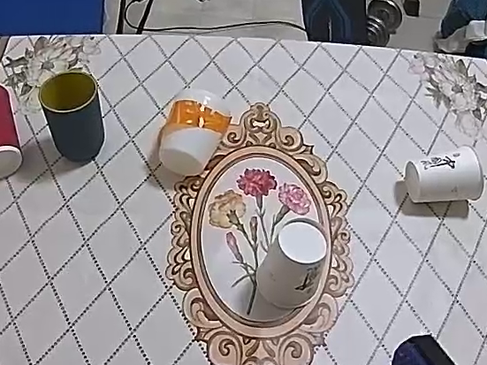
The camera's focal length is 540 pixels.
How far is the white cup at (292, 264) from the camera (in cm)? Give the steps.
True size ≈ 6.2 cm
Edges: (268, 252), (320, 278)
Size in pixels = √((320 − 268)² + (278 − 252)²) = 58 px
Distance from the camera = focal length × true size ÷ size in pixels = 540 × 6.2 ÷ 58 = 57.7 cm
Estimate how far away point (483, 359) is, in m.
0.530
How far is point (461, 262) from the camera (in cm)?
60.8
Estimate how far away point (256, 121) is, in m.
0.750
